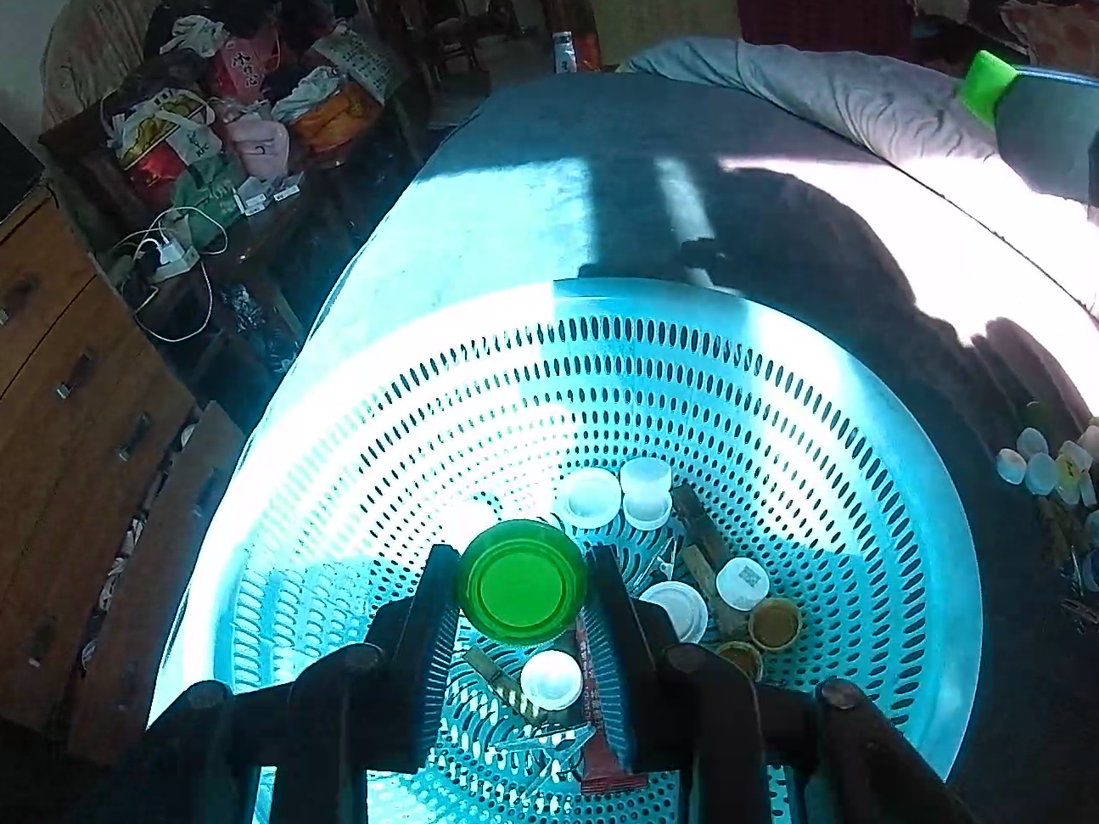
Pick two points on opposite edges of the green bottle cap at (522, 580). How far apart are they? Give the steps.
Physical size: about 2.9 cm
Edge pixels: (522, 518), (522, 646)
Size in pixels = 646 - 518 = 128 px
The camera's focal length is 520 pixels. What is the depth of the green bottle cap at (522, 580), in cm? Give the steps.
Distance = focal length * physical size / size in pixels = 520 * 2.9 / 128 = 11.8 cm
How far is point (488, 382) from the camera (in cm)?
31.6
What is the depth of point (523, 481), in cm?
33.4
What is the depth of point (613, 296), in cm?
28.9
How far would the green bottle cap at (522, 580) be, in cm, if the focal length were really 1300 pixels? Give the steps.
Distance = focal length * physical size / size in pixels = 1300 * 2.9 / 128 = 29.5 cm
